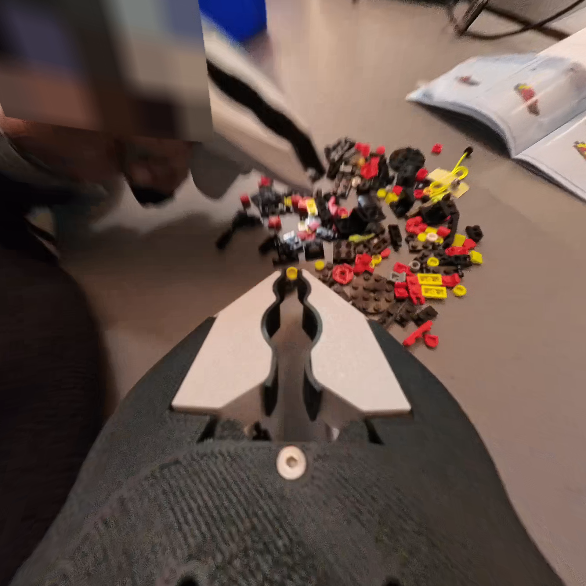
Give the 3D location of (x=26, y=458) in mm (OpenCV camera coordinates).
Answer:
(-138, 86, 127)

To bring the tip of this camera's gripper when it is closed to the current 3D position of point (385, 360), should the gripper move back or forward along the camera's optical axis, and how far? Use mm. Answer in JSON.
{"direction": "back", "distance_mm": 75}

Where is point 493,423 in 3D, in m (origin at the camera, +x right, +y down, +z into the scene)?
(0.117, 0.076, 0.144)

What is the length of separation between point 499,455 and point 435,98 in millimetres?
310

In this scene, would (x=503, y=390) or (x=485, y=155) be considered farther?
(x=485, y=155)

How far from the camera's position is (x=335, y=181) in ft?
0.750

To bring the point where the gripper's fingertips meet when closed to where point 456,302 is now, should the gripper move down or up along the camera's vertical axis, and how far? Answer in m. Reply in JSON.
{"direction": "down", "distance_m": 0.021}

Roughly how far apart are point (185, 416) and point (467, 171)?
10.78 inches

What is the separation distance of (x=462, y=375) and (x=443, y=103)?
10.19 inches

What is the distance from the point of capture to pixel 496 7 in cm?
31.8

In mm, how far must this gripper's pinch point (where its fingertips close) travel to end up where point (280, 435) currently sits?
105

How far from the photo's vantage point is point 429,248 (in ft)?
0.626

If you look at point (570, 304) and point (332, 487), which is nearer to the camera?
point (332, 487)

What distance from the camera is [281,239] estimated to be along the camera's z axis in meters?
0.212

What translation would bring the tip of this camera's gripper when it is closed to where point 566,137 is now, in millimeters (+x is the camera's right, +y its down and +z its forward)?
(241, -122, 64)

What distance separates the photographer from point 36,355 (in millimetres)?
151

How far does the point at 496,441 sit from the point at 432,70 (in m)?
0.372

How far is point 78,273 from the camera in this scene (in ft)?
0.756

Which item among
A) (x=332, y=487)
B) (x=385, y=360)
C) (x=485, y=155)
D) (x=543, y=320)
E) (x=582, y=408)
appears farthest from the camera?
(x=485, y=155)

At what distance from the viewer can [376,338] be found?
86 millimetres

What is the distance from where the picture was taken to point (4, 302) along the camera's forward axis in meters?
0.158

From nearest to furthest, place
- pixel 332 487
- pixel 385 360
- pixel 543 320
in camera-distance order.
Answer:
pixel 332 487, pixel 385 360, pixel 543 320

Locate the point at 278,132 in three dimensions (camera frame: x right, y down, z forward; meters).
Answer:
(-0.009, -0.098, 0.150)

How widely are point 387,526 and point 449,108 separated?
1.073ft

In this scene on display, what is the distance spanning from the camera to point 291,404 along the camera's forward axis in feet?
0.532

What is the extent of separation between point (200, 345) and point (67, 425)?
0.134 meters

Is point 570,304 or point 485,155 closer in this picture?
point 570,304
